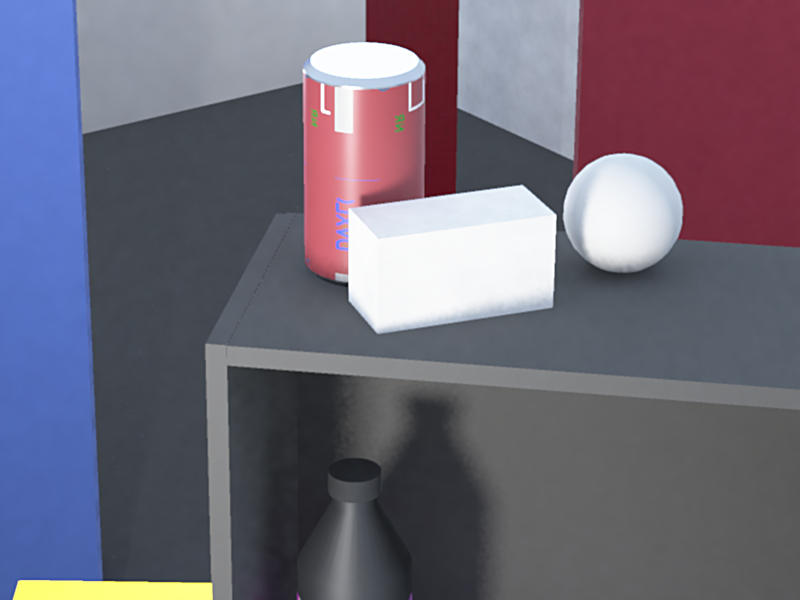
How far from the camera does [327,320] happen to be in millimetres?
1377

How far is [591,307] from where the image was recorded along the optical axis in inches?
54.91

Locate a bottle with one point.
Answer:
(354, 542)

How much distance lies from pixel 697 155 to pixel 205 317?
3.193 ft

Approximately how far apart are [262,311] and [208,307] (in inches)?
139.44

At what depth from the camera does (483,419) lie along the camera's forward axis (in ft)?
5.07

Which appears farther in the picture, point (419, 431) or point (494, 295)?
point (419, 431)

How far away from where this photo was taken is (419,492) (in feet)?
5.16

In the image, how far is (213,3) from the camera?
5.87 m

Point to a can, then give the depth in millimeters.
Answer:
(358, 143), 1377 millimeters

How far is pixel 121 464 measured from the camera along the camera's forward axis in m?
4.33

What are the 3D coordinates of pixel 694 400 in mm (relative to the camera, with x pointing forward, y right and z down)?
(1316, 150, 51)

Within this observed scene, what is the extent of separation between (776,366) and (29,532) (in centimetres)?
240.4

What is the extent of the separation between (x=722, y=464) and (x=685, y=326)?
184mm

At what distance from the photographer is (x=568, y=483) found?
5.097 ft

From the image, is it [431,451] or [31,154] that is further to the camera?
[31,154]

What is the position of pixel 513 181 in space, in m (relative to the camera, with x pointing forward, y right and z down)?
(5.527, 0.244, -0.254)

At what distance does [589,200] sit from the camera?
4.612 feet

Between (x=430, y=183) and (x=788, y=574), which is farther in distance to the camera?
(x=430, y=183)
